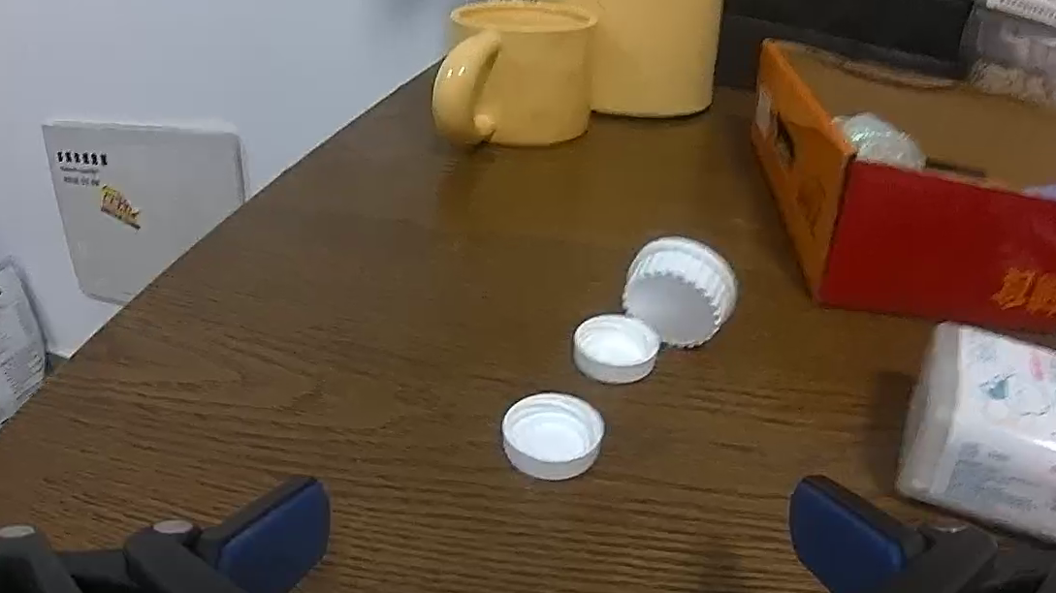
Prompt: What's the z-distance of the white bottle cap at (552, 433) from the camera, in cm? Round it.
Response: Approximately 22 centimetres.

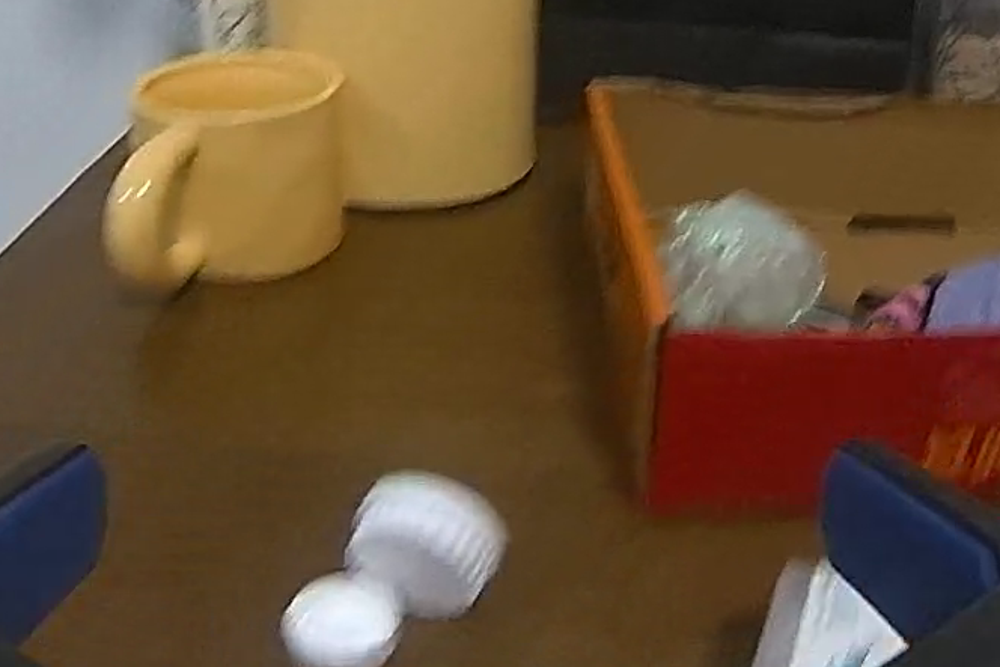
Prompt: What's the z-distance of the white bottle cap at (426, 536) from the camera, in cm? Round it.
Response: Approximately 28 centimetres.

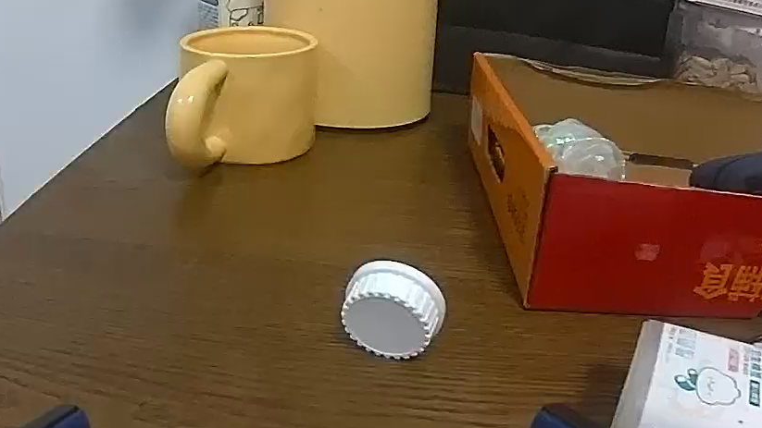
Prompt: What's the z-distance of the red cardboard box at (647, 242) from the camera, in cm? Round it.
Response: Approximately 29 centimetres.

